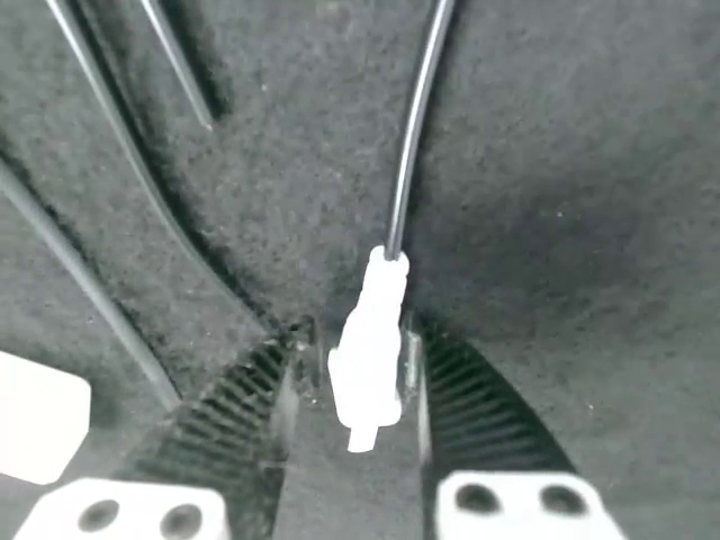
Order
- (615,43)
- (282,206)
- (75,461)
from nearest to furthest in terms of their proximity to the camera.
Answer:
(615,43)
(282,206)
(75,461)

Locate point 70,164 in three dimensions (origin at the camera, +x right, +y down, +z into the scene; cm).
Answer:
(-5.8, -2.0, 10.6)

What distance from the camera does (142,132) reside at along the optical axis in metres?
0.100

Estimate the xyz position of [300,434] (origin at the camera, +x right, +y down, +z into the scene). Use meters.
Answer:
(-0.016, 0.051, 0.152)

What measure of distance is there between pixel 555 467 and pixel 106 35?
0.105 meters

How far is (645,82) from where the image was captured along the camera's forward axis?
87 millimetres

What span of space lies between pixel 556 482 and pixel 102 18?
0.106m

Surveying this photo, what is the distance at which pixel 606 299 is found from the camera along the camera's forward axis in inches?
4.48

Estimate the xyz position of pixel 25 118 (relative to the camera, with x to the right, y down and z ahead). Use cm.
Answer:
(-6.4, -2.8, 10.0)

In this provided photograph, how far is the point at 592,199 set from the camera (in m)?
0.100

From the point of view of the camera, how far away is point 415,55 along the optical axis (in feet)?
0.288

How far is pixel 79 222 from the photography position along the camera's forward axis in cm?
11.4

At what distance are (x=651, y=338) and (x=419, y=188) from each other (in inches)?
2.63

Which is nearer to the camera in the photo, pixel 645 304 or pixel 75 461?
pixel 645 304

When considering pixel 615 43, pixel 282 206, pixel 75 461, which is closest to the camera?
pixel 615 43

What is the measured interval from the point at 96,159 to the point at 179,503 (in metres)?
0.069

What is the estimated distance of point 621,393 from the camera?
0.130 meters

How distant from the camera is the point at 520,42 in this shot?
8.5 centimetres

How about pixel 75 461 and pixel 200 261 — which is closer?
pixel 200 261

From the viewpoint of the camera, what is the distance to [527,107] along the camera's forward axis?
0.298 ft

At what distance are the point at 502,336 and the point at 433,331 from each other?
18mm

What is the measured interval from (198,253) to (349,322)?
0.038 meters

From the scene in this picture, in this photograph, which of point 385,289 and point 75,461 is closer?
point 385,289
